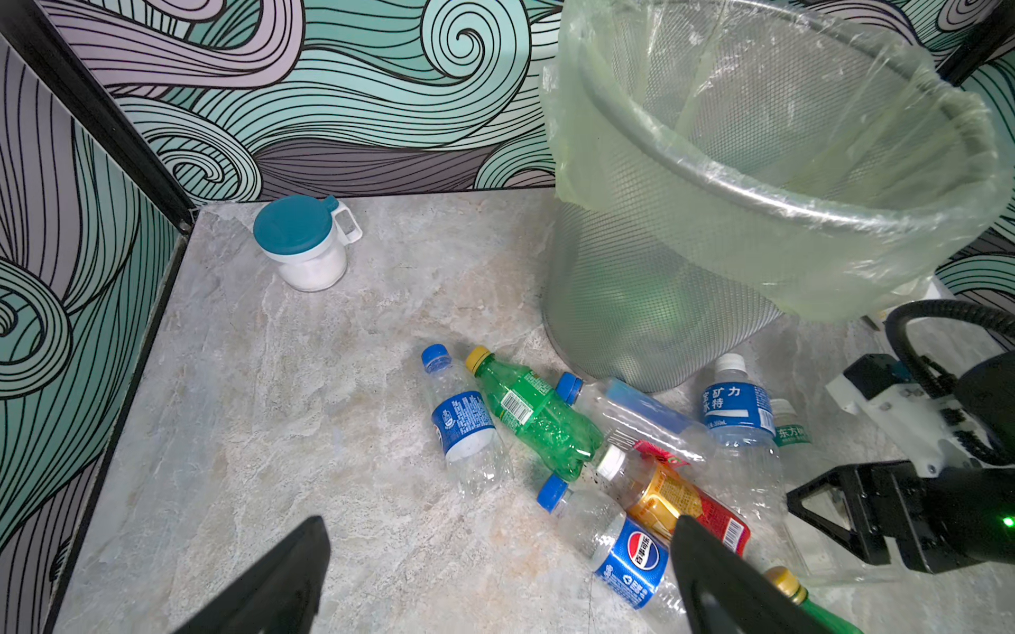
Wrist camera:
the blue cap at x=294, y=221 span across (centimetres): 8.6
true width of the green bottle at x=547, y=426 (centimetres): 5.7
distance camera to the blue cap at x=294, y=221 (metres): 0.413
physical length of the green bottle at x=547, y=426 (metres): 0.156
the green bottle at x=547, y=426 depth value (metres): 0.348
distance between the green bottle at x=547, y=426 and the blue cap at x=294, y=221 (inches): 14.1
